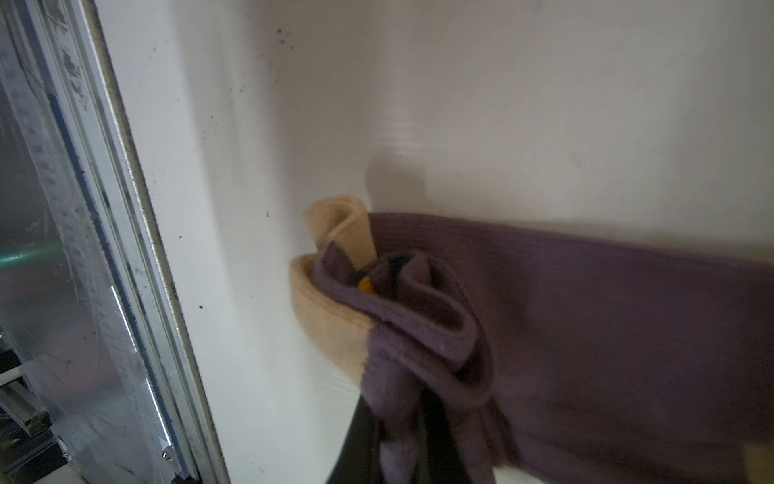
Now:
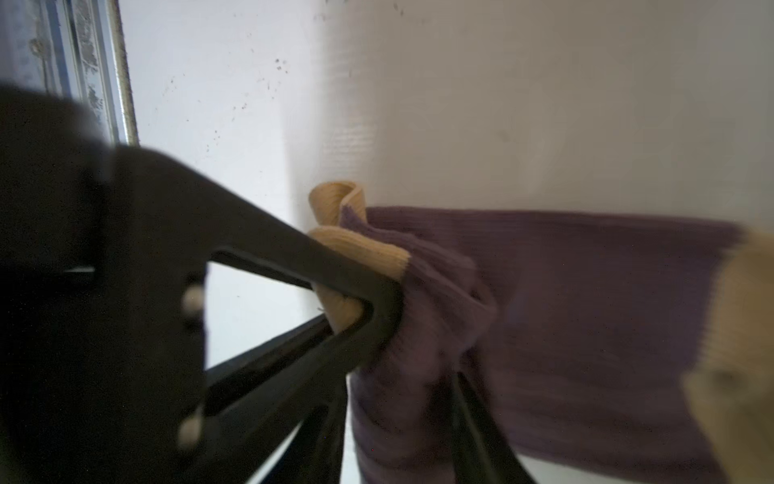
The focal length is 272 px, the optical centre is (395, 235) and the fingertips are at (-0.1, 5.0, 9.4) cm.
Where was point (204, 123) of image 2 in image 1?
[198, 105]
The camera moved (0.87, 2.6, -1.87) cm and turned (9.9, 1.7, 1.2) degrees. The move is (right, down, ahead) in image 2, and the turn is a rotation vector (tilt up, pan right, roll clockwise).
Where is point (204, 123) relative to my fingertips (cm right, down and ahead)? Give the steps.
Same point in image 1: (198, 105)
Lens distortion: small
Without the rotation = (198, 105) rotated by (-9.9, -1.7, -1.2) degrees = (196, 161)
Disparity in y = 161 - 123 = 38 px
Pixels from centre = 161 - 235 = -74 px
Depth = (focal length · move down - pixels from centre · move ahead) / disparity = (272 · 2.6 - (-74) · (-1.87)) / 38 = (707.2 - 138.38) / 38 = 568.82 / 38 = 15.0 cm
Right of the camera ≈ -10.6 cm
Down from the camera ≈ -5.8 cm
Offset = (right, down, depth) - fingertips = (-10.6, -5.8, 15.0) - (-0.1, 5.0, 9.4) = (-10.5, -10.8, 5.6) cm
Between the fingers? no
